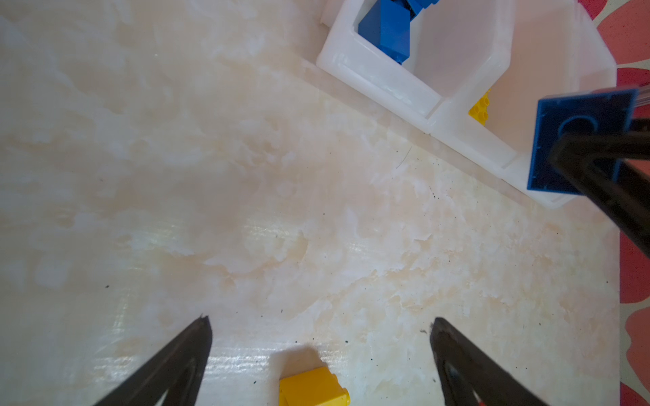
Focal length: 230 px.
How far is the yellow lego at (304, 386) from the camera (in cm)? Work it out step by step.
Real size ≈ 4.3 cm
Endpoints: (279, 386), (340, 386)
Apparent size = 340 - 279 = 61 px
Distance = focal length * real size / apparent size = 230 * 4.3 / 61 = 16.2 cm
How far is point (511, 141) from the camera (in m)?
0.25
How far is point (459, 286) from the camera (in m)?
0.26
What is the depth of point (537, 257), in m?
0.34
